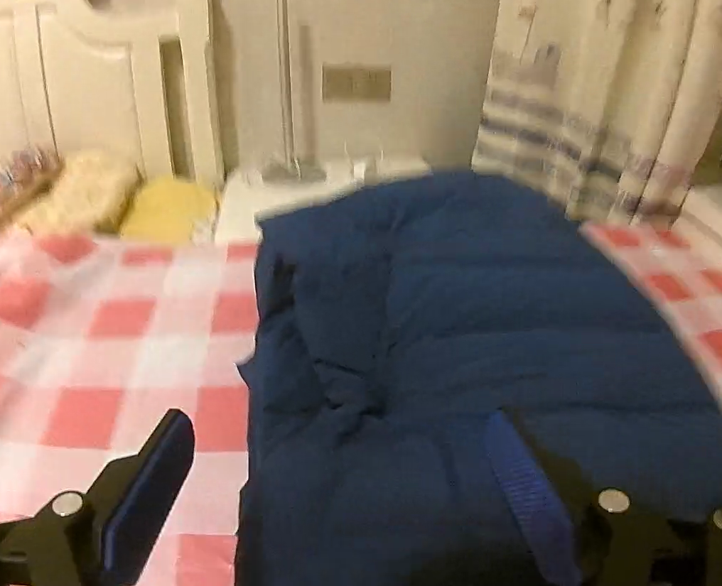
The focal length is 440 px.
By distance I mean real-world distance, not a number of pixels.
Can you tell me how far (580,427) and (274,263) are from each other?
16.5 cm

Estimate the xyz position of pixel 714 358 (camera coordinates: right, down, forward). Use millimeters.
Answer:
(331, 58, 307)

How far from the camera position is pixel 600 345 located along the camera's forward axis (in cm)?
16.4

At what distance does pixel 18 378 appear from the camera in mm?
264

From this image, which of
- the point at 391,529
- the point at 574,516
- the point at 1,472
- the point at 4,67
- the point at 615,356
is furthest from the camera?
the point at 4,67

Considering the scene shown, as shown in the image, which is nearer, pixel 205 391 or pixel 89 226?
pixel 205 391

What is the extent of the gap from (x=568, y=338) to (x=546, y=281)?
0.04 metres

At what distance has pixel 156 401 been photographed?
10.61 inches

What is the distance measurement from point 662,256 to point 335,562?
21.38 inches

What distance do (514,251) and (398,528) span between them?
0.16m

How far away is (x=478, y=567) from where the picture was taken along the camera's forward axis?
0.10 meters

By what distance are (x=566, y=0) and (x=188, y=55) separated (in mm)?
793

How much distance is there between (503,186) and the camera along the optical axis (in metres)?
0.30

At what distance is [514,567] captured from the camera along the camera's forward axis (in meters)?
0.10

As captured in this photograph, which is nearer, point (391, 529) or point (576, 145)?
point (391, 529)

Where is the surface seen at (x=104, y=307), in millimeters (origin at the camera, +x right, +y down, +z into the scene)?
(-230, 12, 347)

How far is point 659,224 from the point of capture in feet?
1.75

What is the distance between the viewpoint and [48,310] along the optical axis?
32.6 cm

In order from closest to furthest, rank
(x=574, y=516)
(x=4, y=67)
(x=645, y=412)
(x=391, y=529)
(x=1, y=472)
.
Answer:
(x=574, y=516) → (x=391, y=529) → (x=645, y=412) → (x=1, y=472) → (x=4, y=67)

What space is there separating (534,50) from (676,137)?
382 millimetres

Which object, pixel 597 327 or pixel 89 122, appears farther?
pixel 89 122

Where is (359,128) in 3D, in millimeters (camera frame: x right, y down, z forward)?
(-2, -412, 1050)

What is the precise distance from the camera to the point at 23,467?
205 millimetres
